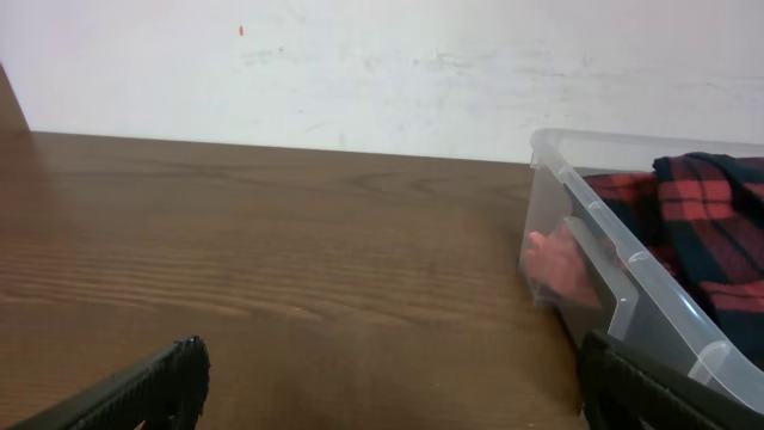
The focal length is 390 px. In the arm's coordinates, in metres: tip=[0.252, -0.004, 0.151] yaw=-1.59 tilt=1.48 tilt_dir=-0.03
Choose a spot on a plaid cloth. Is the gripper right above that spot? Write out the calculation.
Plaid cloth: at (688, 207)
Spot straight below the gripper: below the image
Error right in the image: about 0.199 m
Error up in the image: about 0.151 m
Image right, in the arm's axes = (cos(yaw), sin(yaw)) = (cos(-1.59), sin(-1.59)) = (-0.019, -1.000)
Image up, in the arm's axes = (-sin(yaw), cos(yaw)) = (1.000, -0.019)
Move = error right * image right + error up * image up = 0.199 * (-0.019, -1.000) + 0.151 * (1.000, -0.019) = (0.147, -0.202) m
New position = tip + move = (0.252, -0.004) + (0.147, -0.202) = (0.399, -0.206) m
Length of the move = sqrt(0.147^2 + (-0.202)^2) = 0.250 m
Lined up (within 0.02 m)? 0.250 >= 0.02, so no
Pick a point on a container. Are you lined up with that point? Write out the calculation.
Container: at (627, 300)
Spot straight below the gripper: below the image
Error right in the image: about 0.143 m
Error up in the image: about 0.097 m
Image right, in the arm's axes = (cos(yaw), sin(yaw)) = (cos(-1.59), sin(-1.59)) = (-0.019, -1.000)
Image up, in the arm's axes = (-sin(yaw), cos(yaw)) = (1.000, -0.019)
Move = error right * image right + error up * image up = 0.143 * (-0.019, -1.000) + 0.097 * (1.000, -0.019) = (0.094, -0.145) m
New position = tip + move = (0.252, -0.004) + (0.094, -0.145) = (0.346, -0.149) m
Length of the move = sqrt(0.094^2 + (-0.145)^2) = 0.173 m
Lined up (within 0.02 m)? 0.173 >= 0.02, so no
